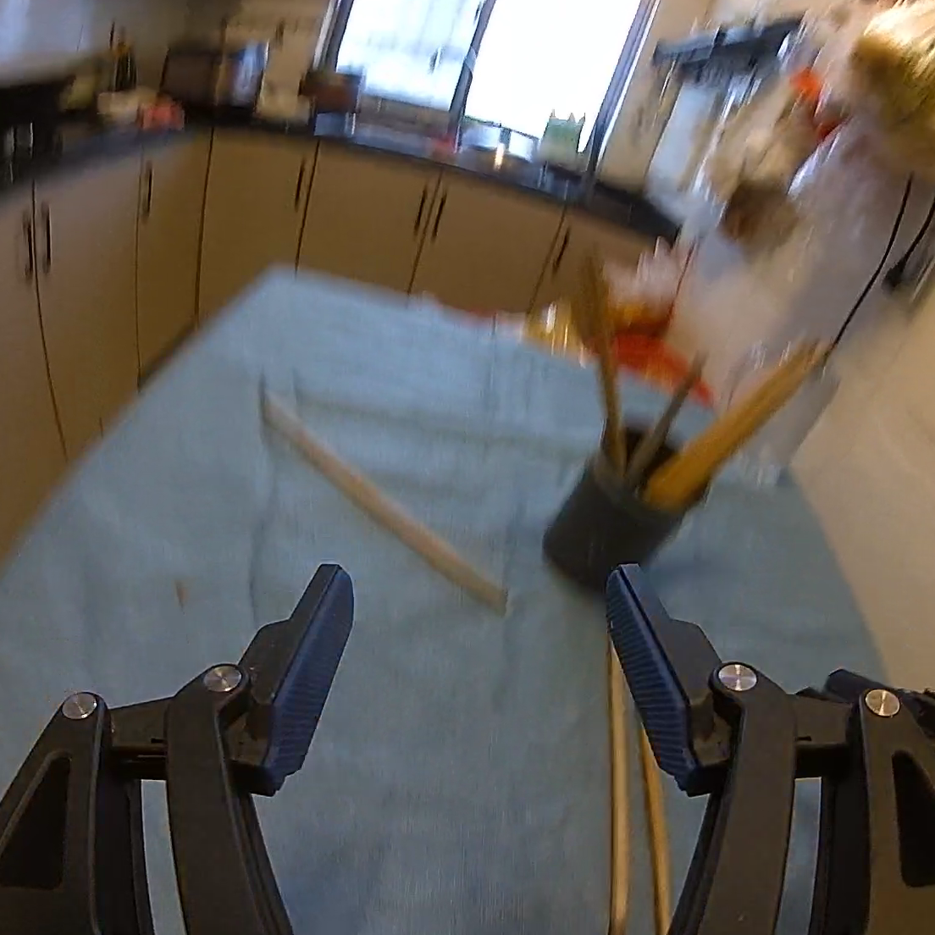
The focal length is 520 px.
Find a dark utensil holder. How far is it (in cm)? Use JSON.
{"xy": [604, 527], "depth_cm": 32.5}
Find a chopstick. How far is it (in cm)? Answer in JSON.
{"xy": [684, 477], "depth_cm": 33.1}
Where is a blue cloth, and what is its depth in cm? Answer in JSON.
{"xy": [439, 832], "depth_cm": 19.8}
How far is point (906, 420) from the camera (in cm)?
52.9
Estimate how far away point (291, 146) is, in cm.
126.2
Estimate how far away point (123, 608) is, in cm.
22.8
